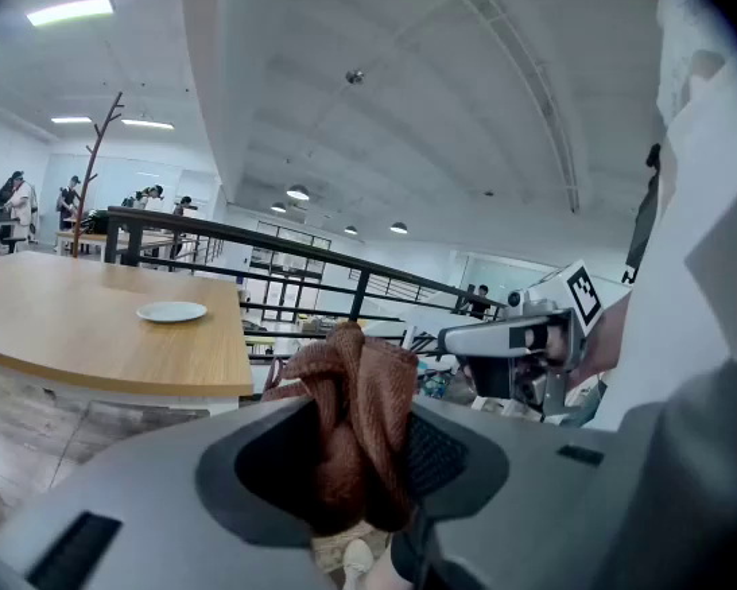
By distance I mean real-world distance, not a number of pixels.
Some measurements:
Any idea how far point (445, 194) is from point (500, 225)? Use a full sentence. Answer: A string stretched from point (445, 194) to point (500, 225) would measure 5.8 feet.
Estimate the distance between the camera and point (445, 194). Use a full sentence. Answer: The depth of point (445, 194) is 15.9 feet.
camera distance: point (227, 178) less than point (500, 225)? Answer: yes
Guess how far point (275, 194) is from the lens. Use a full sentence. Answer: The distance from the camera to point (275, 194) comes out to 18.2 feet.
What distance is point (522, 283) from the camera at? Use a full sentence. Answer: From where the picture was taken, point (522, 283) is about 16.3 feet away.
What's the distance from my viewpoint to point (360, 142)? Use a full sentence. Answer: The distance from the camera to point (360, 142) comes out to 11.7 feet.
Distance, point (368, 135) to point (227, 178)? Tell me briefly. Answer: Straight-line distance, point (368, 135) to point (227, 178): 10.6 feet.
